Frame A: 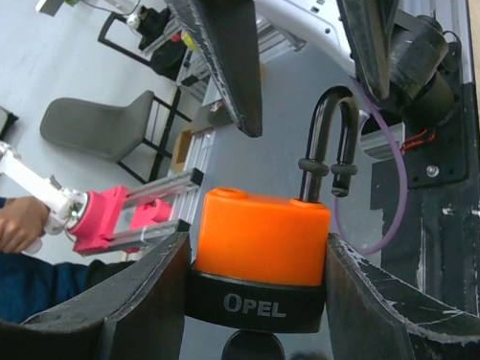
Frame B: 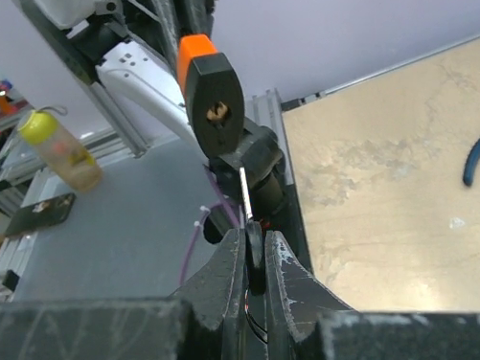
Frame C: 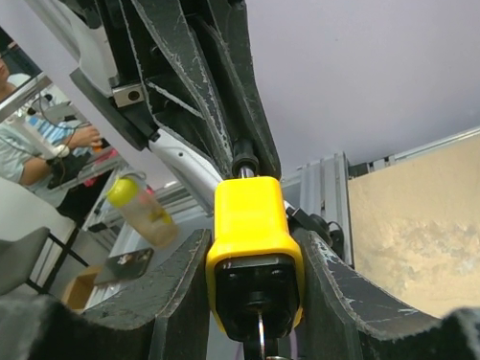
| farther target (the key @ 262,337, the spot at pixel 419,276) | The spot at pixel 419,276. |
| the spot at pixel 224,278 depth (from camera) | 115 mm. |
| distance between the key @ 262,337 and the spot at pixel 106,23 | 161 mm. |
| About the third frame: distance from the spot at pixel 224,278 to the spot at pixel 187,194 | 884 mm. |
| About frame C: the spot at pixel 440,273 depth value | 523 mm. |
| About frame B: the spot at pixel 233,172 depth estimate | 502 mm. |
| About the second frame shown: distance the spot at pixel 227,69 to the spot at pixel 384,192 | 432 mm. |
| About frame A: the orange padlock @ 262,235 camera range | 131 mm. |
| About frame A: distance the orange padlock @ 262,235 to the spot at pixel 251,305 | 22 mm. |
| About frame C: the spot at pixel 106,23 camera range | 199 mm. |
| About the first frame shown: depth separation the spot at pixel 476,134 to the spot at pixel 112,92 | 2304 mm. |
